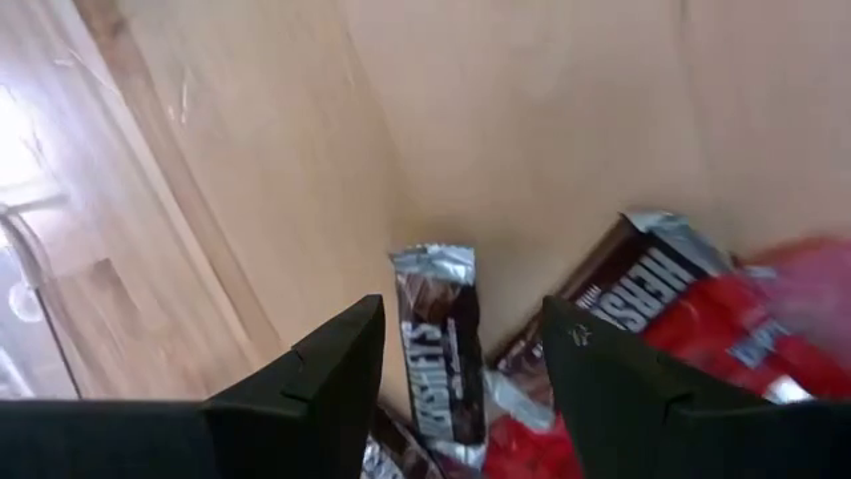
Report the horizontal and vertical correction that brings the gripper in line with the dark chocolate bar @ (435, 266). Report lengths in cm. Left: 0.8cm, up: 0.0cm
What is the projected distance from the fingertips to the dark chocolate bar @ (435, 266) along the approach direction (cm)? 3.3cm
